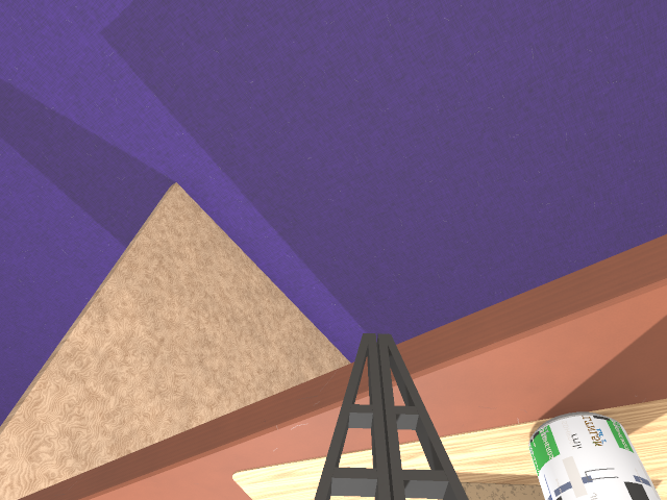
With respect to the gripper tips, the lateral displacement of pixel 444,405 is 5 cm to the right.
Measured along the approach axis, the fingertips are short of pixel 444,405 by 6 cm.
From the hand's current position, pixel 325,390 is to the left.
